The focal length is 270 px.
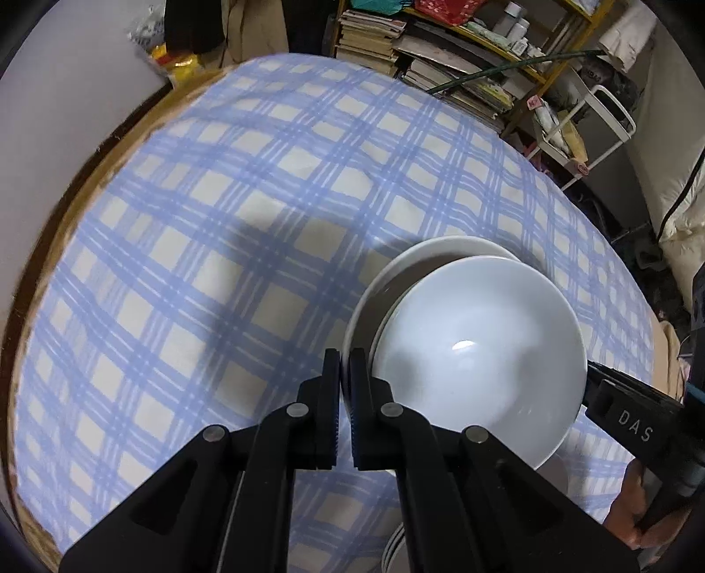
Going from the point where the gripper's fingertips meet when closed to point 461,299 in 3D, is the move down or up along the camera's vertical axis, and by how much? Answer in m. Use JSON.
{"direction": "up", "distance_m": 0.027}

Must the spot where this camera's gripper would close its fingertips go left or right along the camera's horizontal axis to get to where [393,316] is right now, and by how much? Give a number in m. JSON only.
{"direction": "right", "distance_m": 0.021}

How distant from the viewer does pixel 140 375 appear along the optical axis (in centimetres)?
13.9

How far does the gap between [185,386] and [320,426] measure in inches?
4.83

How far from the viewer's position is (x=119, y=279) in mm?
154

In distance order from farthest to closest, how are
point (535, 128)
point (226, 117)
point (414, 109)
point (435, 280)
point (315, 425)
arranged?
point (535, 128)
point (414, 109)
point (226, 117)
point (435, 280)
point (315, 425)

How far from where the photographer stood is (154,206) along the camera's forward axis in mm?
176

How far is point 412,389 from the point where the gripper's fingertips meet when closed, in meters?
0.041

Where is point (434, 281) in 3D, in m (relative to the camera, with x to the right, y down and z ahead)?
(0.041, -0.002, 0.125)

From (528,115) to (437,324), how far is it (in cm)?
91.0

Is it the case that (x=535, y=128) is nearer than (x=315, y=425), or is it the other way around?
(x=315, y=425)

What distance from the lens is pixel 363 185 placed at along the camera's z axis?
0.209m

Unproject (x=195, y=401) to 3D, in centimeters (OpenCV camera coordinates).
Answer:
(-9.8, 7.4, 14.3)

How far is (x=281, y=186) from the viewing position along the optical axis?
0.193 m

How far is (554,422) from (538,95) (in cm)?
92.9

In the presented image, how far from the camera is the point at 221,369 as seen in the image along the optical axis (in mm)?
152

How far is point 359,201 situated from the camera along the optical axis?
0.665 feet

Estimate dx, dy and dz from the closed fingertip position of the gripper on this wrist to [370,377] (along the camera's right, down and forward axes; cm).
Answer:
(0.9, 0.0, -3.0)

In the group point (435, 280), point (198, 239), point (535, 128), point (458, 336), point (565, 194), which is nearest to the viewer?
point (435, 280)

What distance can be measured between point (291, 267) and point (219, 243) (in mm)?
55

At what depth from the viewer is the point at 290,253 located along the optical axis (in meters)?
0.179

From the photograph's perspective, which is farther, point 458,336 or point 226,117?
point 226,117

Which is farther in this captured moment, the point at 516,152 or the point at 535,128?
the point at 535,128

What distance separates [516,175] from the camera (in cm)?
25.9

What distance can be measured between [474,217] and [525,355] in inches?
5.29

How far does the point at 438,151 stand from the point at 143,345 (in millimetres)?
309

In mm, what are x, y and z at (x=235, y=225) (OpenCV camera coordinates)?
(-80, -43, 178)
